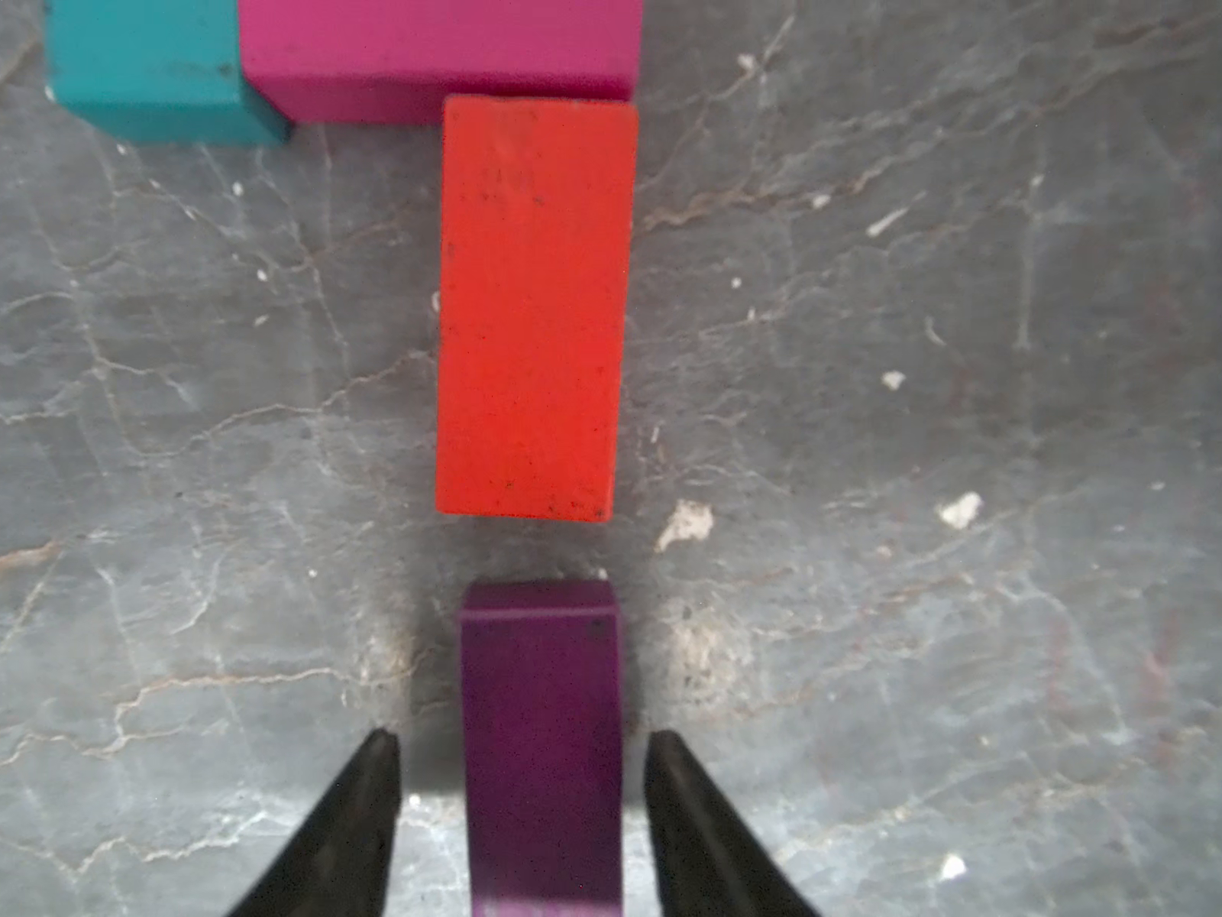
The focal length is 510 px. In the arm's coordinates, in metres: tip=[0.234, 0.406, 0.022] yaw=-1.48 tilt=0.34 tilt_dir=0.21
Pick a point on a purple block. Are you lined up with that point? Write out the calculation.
Purple block: pixel (538, 715)
Going straight down, the gripper lands at: (538, 752)
Gap right in the image ≈ 0.000 m
Gap up in the image ≈ 0.010 m
Image right, in the arm's axes = (cos(yaw), sin(yaw)) = (cos(-1.48), sin(-1.48)) = (0.091, -0.996)
Image up, in the arm's axes = (-sin(yaw), cos(yaw)) = (0.996, 0.091)
Move = gap right × image right + gap up × image up = 0.000 × (0.091, -0.996) + 0.010 × (0.996, 0.091) = (0.010, 0.001) m
Target = tip + move = (0.234, 0.406) + (0.010, 0.001) = (0.244, 0.407) m
Distance to move = √(0.010² + 0.001²) = 0.010 m
Lined up (within 0.02 m)? 0.010 < 0.02, so yes
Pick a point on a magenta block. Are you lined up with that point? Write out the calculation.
Magenta block: pixel (436, 56)
Going straight down, the gripper lands at: (538, 752)
Gap right in the image ≈ -0.016 m
Gap up in the image ≈ 0.108 m
Image right, in the arm's axes = (cos(yaw), sin(yaw)) = (cos(-1.48), sin(-1.48)) = (0.091, -0.996)
Image up, in the arm's axes = (-sin(yaw), cos(yaw)) = (0.996, 0.091)
Move = gap right × image right + gap up × image up = -0.016 × (0.091, -0.996) + 0.108 × (0.996, 0.091) = (0.106, 0.026) m
Target = tip + move = (0.234, 0.406) + (0.106, 0.026) = (0.340, 0.432) m
Distance to move = √(0.106² + 0.026²) = 0.109 m
Lined up (within 0.02 m)? 0.109 ≥ 0.02, so no
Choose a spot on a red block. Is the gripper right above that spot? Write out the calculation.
Red block: pixel (529, 310)
Going straight down, the gripper lands at: (538, 752)
Gap right in the image ≈ -0.002 m
Gap up in the image ≈ 0.074 m
Image right, in the arm's axes = (cos(yaw), sin(yaw)) = (cos(-1.48), sin(-1.48)) = (0.091, -0.996)
Image up, in the arm's axes = (-sin(yaw), cos(yaw)) = (0.996, 0.091)
Move = gap right × image right + gap up × image up = -0.002 × (0.091, -0.996) + 0.074 × (0.996, 0.091) = (0.074, 0.009) m
Target = tip + move = (0.234, 0.406) + (0.074, 0.009) = (0.308, 0.415) m
Distance to move = √(0.074² + 0.009²) = 0.075 m
Lined up (within 0.02 m)? 0.075 ≥ 0.02, so no
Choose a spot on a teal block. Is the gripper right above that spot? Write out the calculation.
Teal block: pixel (156, 72)
Going straight down, the gripper lands at: (538, 752)
Gap right in the image ≈ -0.060 m
Gap up in the image ≈ 0.106 m
Image right, in the arm's axes = (cos(yaw), sin(yaw)) = (cos(-1.48), sin(-1.48)) = (0.091, -0.996)
Image up, in the arm's axes = (-sin(yaw), cos(yaw)) = (0.996, 0.091)
Move = gap right × image right + gap up × image up = -0.060 × (0.091, -0.996) + 0.106 × (0.996, 0.091) = (0.100, 0.069) m
Target = tip + move = (0.234, 0.406) + (0.100, 0.069) = (0.334, 0.475) m
Distance to move = √(0.100² + 0.069²) = 0.121 m
Lined up (within 0.02 m)? 0.121 ≥ 0.02, so no
